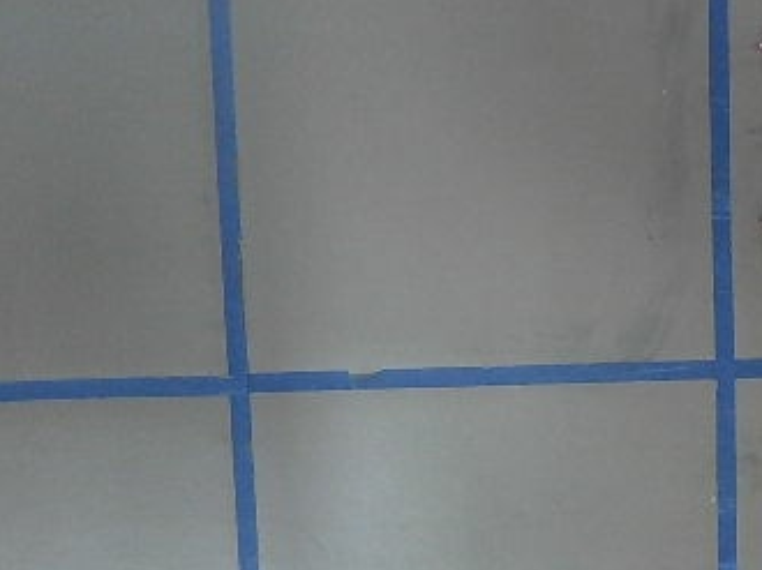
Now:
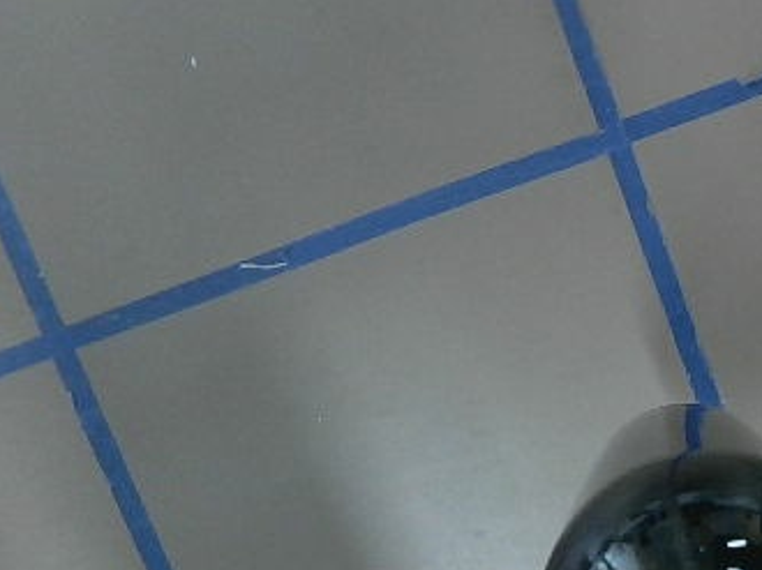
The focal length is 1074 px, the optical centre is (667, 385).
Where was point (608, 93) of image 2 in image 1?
[244, 351]
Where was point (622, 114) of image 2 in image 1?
[249, 369]
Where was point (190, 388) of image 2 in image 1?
out of view
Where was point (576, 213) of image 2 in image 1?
[190, 431]
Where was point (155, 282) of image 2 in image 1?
out of view
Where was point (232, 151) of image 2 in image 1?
out of view
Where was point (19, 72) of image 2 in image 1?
out of view
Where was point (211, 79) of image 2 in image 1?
out of view
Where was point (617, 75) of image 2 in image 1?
[255, 339]
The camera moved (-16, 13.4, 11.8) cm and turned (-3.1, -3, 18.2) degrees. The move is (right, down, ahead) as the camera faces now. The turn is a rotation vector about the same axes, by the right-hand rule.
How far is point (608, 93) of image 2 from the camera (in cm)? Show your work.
Same point in image 1: (244, 351)
Lens distortion: small
With the camera's turn undone = (244, 351) rotated by (3.1, 3, -18.2) degrees = (308, 418)
Shift in y = 418 − 93 = 325 px
Pixels from centre = 418 − 385 = 33 px
Depth = (focal length × move down − pixels from centre × move ahead) / shift = (1074 × 13.4 − 33 × 11.8) / 325 = (14391.6 − 389.4) / 325 = 14002.2 / 325 = 43.1 cm
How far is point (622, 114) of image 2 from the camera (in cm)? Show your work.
Same point in image 1: (249, 369)
Lens distortion: small
With the camera's turn undone = (249, 369) rotated by (3.1, 3, -18.2) degrees = (318, 433)
Shift in y = 433 − 114 = 319 px
Pixels from centre = 433 − 385 = 48 px
Depth = (focal length × move down − pixels from centre × move ahead) / shift = (1074 × 13.4 − 48 × 11.8) / 319 = (14391.6 − 566.4) / 319 = 13825.2 / 319 = 43.3 cm
